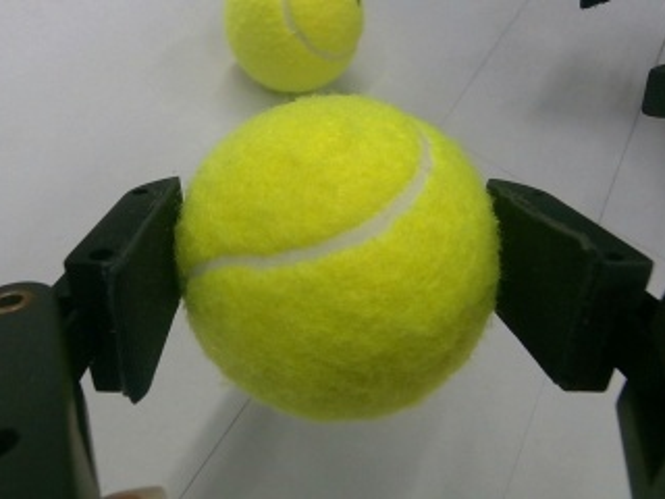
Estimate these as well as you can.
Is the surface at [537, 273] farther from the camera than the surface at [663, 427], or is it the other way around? the surface at [537, 273]
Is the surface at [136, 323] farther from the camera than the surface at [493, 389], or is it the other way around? the surface at [493, 389]
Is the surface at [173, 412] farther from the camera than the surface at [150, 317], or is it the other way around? the surface at [173, 412]
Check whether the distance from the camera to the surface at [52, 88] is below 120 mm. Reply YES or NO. NO
